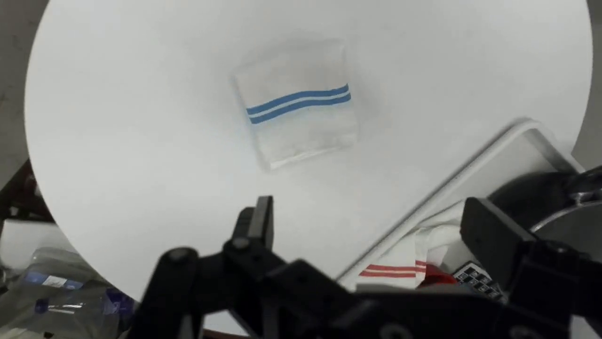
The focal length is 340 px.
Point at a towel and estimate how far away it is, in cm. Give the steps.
Pixel: (293, 84)
Edges: (285, 51), (317, 154)
Apparent size = sqrt((317 - 285)**2 + (154 - 51)**2) = 108 px
True size ~ 17.0 cm
Depth = focal length * true size / apparent size = 340 * 17.0 / 108 = 53.5 cm
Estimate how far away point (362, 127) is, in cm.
54.9
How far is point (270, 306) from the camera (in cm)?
9.8
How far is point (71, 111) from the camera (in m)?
0.48
